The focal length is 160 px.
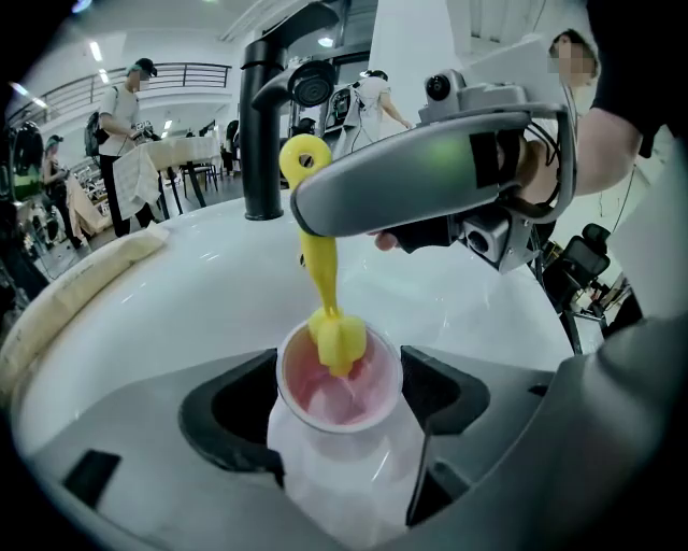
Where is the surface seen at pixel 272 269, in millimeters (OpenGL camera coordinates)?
(-54, 1, -121)

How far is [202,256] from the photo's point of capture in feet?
0.354

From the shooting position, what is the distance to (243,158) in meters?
0.125

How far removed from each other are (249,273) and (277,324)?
0.044 metres

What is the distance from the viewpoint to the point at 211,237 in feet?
0.414

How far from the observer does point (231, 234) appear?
0.448 feet

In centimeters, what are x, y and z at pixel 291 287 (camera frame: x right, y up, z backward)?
(-3.7, -1.3, -11.8)

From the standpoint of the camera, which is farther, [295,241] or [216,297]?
[295,241]

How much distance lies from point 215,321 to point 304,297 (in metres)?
0.061

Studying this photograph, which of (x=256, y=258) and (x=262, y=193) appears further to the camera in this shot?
(x=262, y=193)

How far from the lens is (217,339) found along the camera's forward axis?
0.073 metres

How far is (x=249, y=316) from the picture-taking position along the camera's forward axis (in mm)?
90

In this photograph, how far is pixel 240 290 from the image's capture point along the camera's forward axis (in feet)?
0.325

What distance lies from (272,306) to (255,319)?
0.014 m

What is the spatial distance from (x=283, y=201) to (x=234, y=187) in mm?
3299

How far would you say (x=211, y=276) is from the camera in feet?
0.323

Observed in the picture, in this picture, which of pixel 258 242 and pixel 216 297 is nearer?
pixel 216 297
